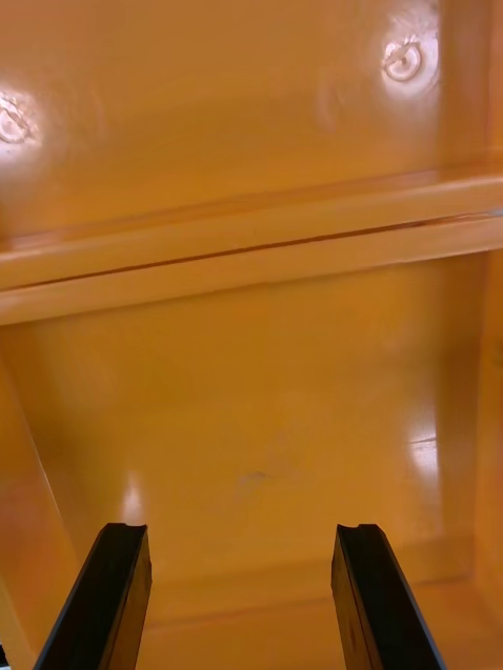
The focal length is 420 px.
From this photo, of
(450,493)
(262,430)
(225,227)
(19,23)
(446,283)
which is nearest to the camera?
(225,227)

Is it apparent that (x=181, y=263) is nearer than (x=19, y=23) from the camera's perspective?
Yes

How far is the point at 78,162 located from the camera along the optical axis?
221mm

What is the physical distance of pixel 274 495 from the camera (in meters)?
0.296

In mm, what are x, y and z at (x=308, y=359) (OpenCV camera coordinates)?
(36, 15, 266)

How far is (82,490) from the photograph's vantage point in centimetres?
28.3

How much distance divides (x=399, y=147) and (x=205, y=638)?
36.6 centimetres

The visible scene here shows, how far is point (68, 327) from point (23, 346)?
0.031 m

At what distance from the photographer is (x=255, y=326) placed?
0.257 m

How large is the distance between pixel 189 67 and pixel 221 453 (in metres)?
0.230

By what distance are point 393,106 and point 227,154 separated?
0.093 m

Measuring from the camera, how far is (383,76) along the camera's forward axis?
0.219 m

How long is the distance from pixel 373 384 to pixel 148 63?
0.741 ft

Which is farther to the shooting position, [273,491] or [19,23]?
[273,491]

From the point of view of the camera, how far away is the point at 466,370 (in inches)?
10.89

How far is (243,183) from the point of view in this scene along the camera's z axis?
23.0cm

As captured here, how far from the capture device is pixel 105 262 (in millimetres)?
176

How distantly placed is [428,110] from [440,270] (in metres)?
0.089

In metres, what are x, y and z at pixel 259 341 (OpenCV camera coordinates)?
(0.005, 0.004, 0.260)

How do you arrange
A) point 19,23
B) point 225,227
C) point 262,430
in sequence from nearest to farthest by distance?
point 225,227 → point 19,23 → point 262,430

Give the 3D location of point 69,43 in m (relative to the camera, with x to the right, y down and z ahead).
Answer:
(-0.091, -0.146, 0.203)

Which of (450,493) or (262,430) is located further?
(450,493)

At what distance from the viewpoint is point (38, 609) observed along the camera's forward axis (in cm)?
25.3
